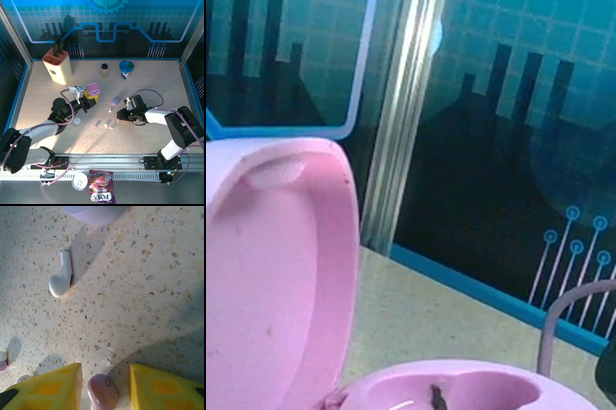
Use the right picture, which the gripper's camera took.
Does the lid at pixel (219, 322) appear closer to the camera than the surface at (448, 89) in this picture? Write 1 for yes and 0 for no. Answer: 1
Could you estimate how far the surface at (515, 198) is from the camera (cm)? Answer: Around 81.4 centimetres
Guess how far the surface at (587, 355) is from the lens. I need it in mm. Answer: Around 683 millimetres
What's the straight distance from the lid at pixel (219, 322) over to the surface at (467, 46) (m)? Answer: Around 0.797 metres
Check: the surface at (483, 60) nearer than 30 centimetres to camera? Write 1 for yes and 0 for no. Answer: 0
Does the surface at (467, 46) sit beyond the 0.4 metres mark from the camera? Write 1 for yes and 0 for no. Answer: 1
